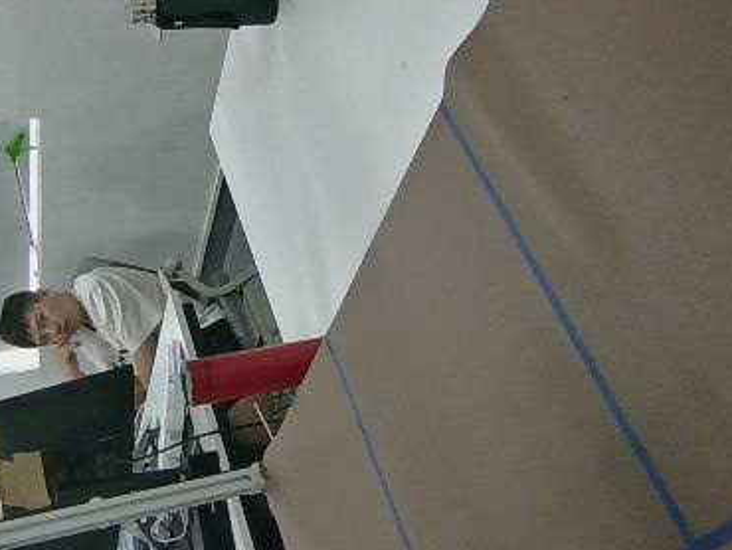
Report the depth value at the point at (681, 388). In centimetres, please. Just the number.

61

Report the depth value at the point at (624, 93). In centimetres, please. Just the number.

61

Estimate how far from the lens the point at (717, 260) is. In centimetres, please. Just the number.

56

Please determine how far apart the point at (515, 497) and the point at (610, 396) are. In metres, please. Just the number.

0.17

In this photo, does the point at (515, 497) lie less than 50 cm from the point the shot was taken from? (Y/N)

N

